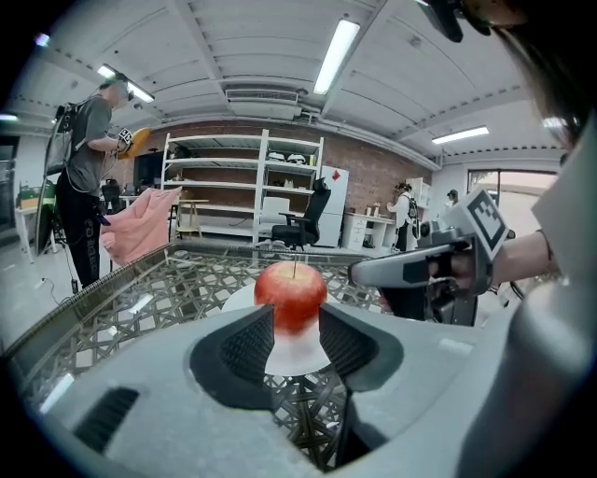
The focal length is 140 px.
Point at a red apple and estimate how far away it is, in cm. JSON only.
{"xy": [297, 292], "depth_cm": 12.4}
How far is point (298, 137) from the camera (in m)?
2.81
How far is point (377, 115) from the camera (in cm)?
225.0
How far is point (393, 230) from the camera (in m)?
3.27
